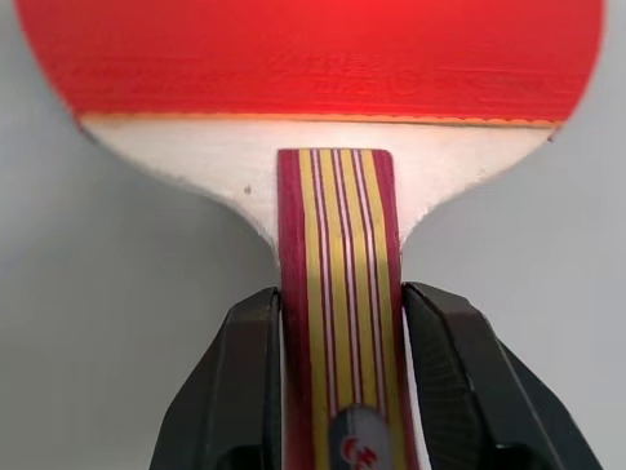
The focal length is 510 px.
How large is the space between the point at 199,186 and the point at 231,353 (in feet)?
0.135

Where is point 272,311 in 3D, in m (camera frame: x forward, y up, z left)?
(0.084, -0.013, 0.007)

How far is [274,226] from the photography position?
99 millimetres

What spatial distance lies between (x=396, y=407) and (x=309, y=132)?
0.188 feet

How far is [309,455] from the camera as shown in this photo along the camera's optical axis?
83 millimetres

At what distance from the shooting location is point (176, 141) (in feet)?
0.334

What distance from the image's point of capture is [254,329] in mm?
75

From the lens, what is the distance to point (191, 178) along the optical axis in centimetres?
10.1

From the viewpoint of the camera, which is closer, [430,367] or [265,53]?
[430,367]

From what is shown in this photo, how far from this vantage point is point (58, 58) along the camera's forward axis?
0.321 ft

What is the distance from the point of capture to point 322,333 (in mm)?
89

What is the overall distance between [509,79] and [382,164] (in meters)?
0.040

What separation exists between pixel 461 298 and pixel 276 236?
0.117ft

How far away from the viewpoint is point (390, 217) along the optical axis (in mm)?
99

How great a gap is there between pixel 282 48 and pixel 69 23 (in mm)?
43

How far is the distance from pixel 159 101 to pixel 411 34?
0.058 metres

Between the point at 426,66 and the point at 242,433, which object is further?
the point at 426,66

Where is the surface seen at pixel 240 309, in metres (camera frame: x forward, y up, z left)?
(0.083, -0.012, 0.012)

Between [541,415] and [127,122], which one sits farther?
[127,122]

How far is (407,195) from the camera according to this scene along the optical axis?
0.107m

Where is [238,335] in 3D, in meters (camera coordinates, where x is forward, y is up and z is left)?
(0.074, -0.015, 0.011)
